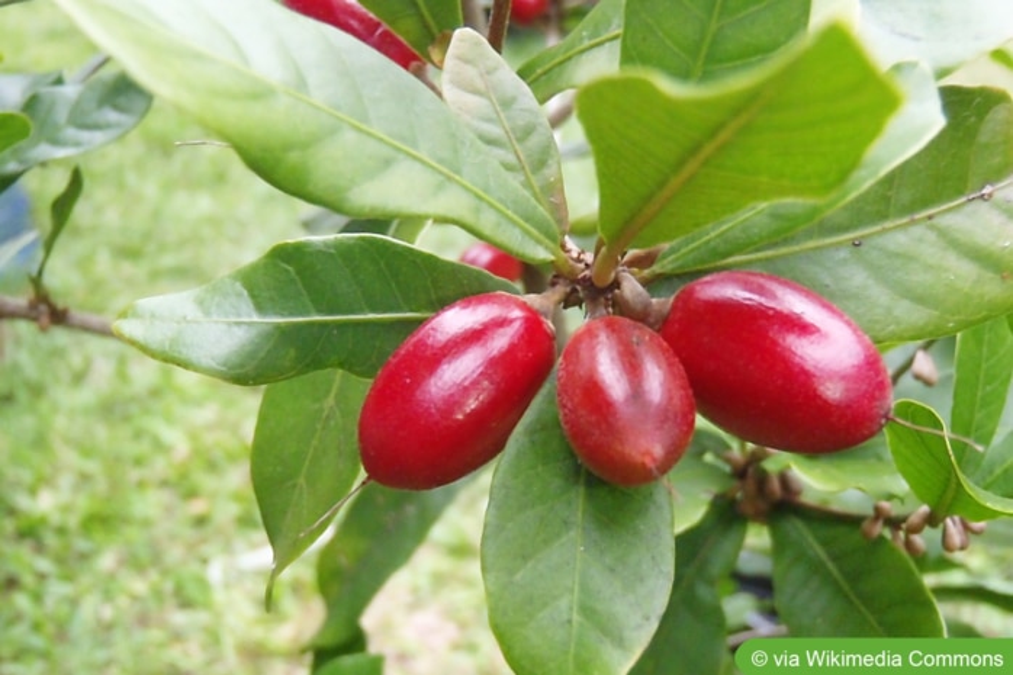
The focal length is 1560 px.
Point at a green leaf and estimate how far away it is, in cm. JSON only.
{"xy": [302, 309], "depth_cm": 16.2}
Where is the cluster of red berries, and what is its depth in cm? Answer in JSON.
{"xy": [624, 381], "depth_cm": 14.8}
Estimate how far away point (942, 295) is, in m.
0.167
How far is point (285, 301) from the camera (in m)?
0.161
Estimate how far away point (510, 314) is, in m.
0.157
